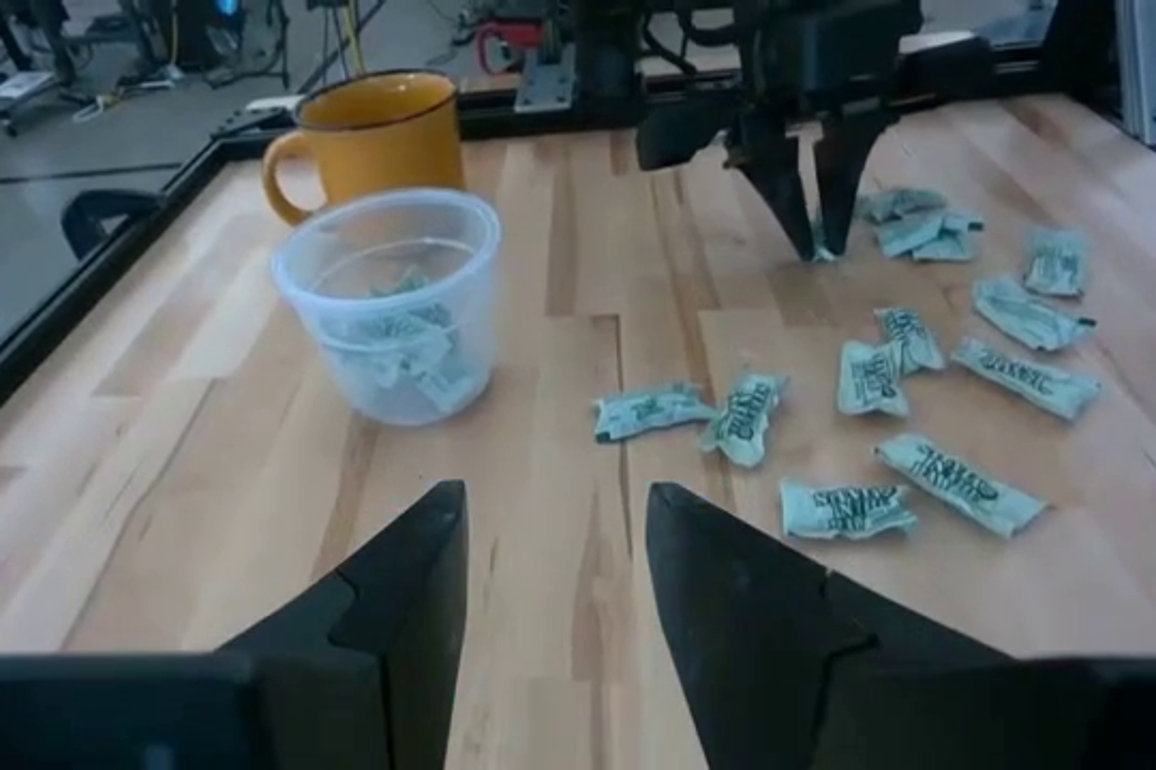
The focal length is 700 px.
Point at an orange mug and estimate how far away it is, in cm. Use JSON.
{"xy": [377, 137], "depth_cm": 41.6}
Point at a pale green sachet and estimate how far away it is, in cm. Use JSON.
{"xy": [996, 505], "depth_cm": 26.5}
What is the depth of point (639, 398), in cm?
32.4
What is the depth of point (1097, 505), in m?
0.264
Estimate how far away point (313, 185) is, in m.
0.583
